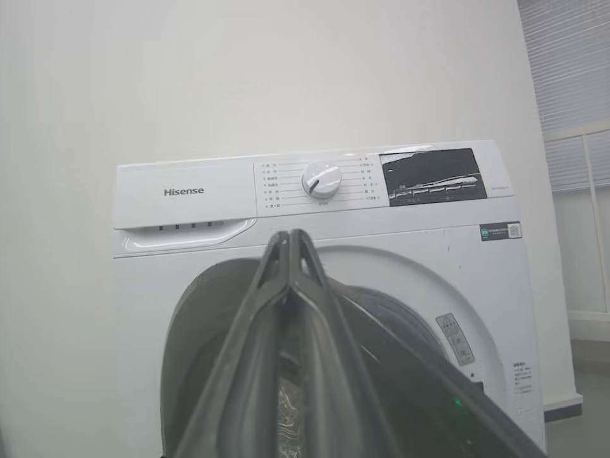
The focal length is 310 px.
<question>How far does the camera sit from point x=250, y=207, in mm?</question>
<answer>449 millimeters</answer>
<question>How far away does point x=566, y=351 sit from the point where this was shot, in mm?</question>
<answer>1116 millimeters</answer>
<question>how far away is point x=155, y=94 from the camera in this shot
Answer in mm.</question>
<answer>992 millimeters</answer>
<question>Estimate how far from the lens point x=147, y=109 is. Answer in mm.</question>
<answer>988 millimeters</answer>
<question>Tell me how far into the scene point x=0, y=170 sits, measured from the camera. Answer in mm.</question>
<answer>936 millimeters</answer>
